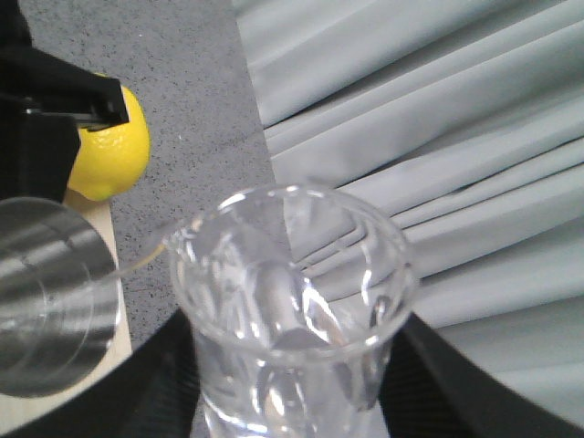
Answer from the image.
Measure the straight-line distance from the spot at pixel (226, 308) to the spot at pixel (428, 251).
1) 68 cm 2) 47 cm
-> 2) 47 cm
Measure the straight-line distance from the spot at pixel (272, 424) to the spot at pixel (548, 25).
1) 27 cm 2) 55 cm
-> 2) 55 cm
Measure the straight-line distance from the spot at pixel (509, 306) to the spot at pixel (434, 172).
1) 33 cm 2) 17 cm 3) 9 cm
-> 2) 17 cm
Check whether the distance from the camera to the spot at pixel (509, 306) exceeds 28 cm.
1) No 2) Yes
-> 2) Yes
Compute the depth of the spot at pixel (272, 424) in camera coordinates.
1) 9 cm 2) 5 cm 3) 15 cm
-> 1) 9 cm
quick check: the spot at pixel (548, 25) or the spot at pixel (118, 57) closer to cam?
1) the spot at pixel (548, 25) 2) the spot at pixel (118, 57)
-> 2) the spot at pixel (118, 57)
